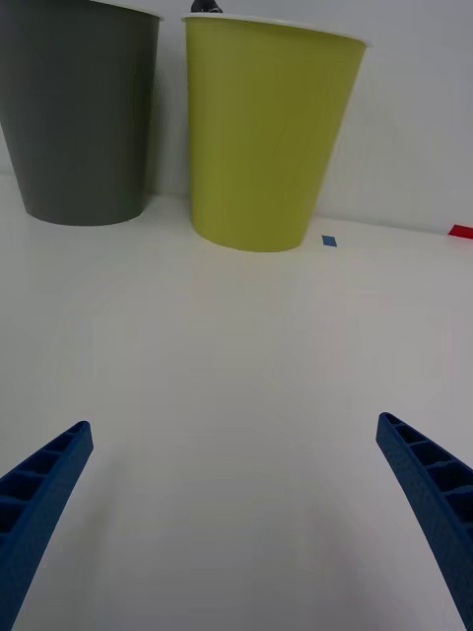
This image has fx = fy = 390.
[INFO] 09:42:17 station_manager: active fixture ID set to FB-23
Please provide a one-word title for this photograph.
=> Bins
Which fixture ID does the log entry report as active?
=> The log entry reports the active fixture ID as FB-23.
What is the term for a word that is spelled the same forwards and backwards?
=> Such a word is called a palindrome.
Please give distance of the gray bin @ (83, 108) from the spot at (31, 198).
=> 0.136 meters
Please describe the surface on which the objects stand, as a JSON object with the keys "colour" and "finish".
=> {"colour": "white", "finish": "smooth"}
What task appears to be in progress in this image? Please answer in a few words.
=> Possibly sorting items into containers
